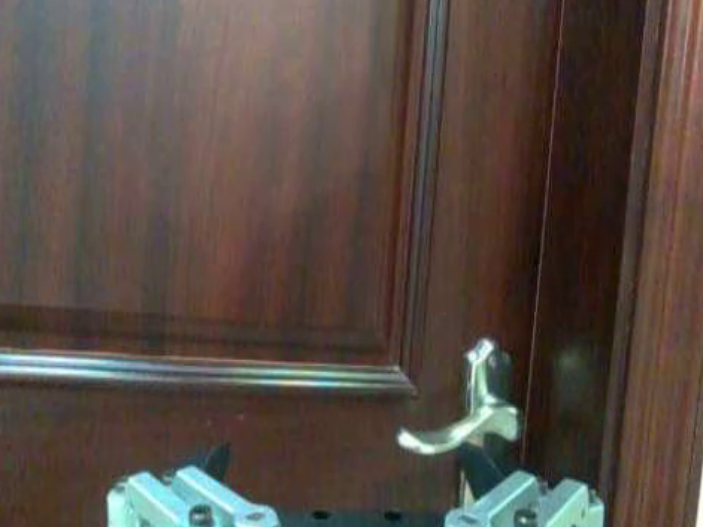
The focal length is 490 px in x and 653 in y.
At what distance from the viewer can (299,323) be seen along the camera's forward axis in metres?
0.427

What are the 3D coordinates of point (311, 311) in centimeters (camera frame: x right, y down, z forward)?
(-3.6, 3.2, 42.9)

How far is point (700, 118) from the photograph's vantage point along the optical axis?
0.379m

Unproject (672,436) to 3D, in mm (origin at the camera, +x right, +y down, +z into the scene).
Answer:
(248, 101, 381)

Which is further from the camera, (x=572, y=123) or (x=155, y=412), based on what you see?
(x=572, y=123)

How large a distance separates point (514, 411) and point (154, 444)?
0.313 metres

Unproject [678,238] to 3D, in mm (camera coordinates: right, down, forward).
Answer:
(248, -14, 380)

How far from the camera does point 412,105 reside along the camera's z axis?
0.445 metres

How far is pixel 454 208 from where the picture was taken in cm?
45.7

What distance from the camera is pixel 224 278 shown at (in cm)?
40.7

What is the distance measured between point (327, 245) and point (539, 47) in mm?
247

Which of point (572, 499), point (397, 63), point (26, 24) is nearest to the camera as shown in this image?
point (572, 499)

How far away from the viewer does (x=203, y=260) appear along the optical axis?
402 mm

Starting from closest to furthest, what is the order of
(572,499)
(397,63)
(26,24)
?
(572,499)
(26,24)
(397,63)

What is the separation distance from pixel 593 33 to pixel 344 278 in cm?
26.7

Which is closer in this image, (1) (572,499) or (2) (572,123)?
(1) (572,499)

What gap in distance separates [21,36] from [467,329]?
42.0cm

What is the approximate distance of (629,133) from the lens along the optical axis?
1.296ft

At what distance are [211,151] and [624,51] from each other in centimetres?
34.1

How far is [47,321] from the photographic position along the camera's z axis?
0.371 meters

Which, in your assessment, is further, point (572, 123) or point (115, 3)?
point (572, 123)

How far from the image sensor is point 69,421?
374 millimetres

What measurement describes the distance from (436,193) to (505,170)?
0.235ft
